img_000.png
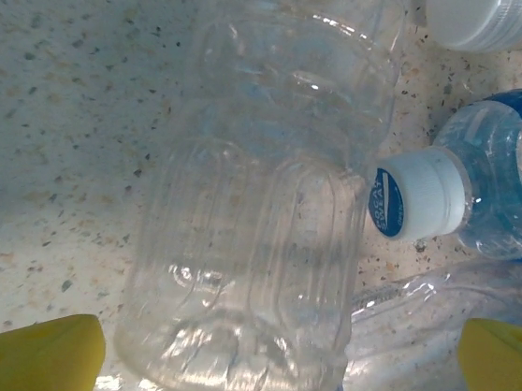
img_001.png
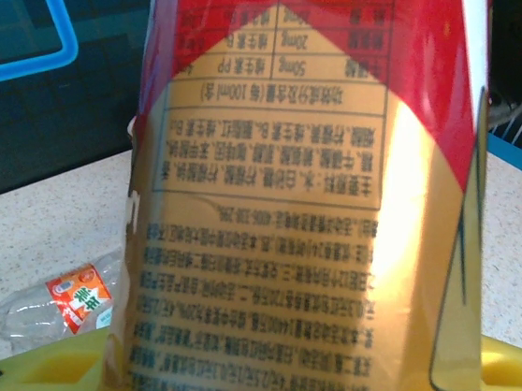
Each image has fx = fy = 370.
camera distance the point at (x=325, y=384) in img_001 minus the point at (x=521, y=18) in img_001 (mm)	-67
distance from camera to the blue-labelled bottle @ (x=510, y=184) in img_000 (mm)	113
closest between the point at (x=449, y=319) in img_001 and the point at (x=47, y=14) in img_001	point at (x=449, y=319) in img_001
